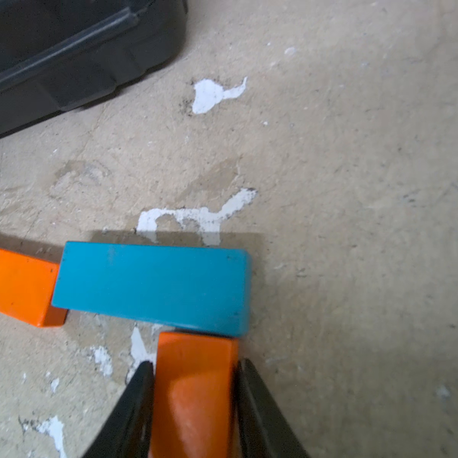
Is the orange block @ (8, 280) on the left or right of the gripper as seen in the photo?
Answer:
left
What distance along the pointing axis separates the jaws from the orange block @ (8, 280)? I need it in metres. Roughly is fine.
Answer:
0.05 metres
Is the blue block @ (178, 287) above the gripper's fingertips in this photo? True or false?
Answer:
true
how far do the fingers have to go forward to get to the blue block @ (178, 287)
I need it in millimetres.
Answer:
18 millimetres
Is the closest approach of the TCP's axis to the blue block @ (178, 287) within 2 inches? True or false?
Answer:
true
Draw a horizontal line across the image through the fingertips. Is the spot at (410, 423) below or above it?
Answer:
below
